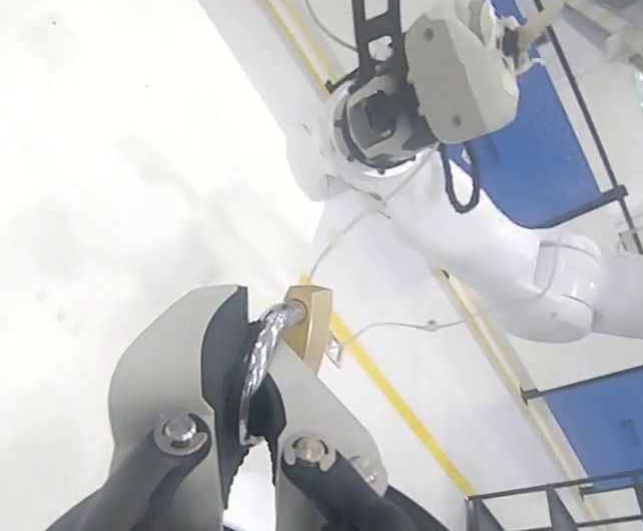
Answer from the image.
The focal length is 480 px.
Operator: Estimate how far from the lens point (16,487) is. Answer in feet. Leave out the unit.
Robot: 0.7
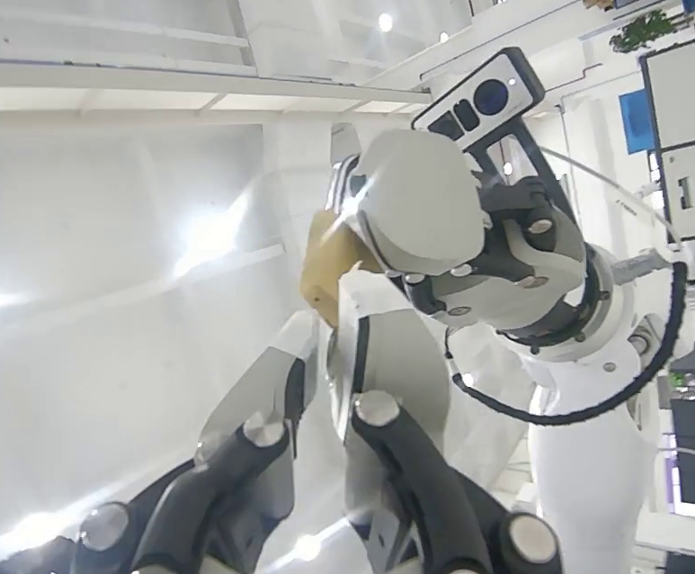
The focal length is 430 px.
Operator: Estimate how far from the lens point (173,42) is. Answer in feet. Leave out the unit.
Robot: 10.3
